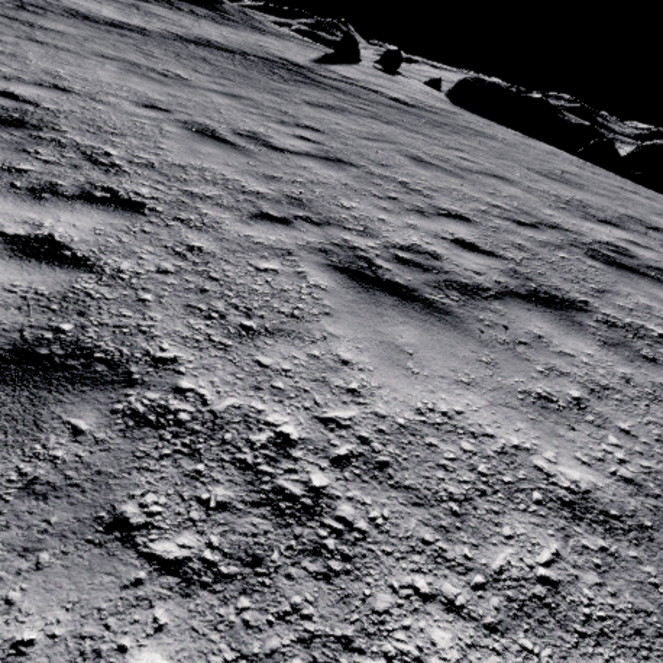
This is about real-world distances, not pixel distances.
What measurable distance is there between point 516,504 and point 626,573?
1.66 feet

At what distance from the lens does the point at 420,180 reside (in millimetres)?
7404

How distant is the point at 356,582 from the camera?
1.66 m

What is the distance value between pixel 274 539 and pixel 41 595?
720 millimetres

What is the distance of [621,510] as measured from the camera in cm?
228

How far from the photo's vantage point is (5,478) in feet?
5.51

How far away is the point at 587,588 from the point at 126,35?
1697 cm

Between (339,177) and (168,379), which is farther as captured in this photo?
(339,177)

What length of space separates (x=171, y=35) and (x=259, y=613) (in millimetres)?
19560

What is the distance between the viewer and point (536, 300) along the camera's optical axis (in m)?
4.32

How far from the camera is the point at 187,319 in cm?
275

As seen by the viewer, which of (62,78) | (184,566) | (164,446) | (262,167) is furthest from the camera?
(62,78)

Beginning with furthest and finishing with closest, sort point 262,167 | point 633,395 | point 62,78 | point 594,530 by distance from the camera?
point 62,78 > point 262,167 > point 633,395 > point 594,530

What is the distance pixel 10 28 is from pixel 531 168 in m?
12.0

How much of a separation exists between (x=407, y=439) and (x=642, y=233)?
8354 millimetres

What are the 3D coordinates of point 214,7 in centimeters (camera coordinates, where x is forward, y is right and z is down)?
(3036, -753, -2111)

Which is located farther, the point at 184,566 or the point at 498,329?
the point at 498,329

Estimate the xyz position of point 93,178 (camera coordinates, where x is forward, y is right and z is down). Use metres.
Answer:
(4.18, -2.10, -1.36)

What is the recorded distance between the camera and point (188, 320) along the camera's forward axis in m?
2.74

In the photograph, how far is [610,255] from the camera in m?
6.35

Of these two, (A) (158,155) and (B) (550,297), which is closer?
(B) (550,297)

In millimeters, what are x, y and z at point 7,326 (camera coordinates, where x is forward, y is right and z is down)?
(2333, -1582, -26)

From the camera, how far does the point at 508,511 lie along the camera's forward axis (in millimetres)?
2096
